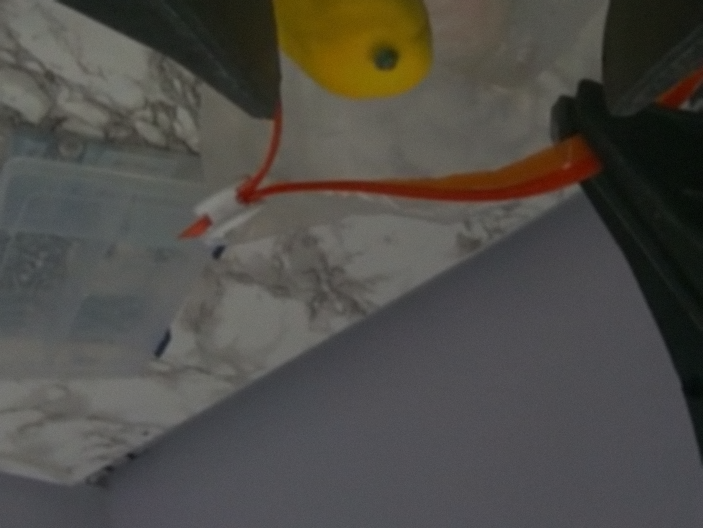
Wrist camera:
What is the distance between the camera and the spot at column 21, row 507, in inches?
29.7 inches.

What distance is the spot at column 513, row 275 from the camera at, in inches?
28.1 inches.

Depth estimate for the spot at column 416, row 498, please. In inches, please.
26.8 inches.

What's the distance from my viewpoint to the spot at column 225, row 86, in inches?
4.8 inches.

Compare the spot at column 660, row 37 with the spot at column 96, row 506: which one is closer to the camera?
The spot at column 660, row 37.

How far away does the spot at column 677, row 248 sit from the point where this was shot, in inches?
7.1 inches.

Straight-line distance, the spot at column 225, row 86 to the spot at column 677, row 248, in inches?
4.7 inches.

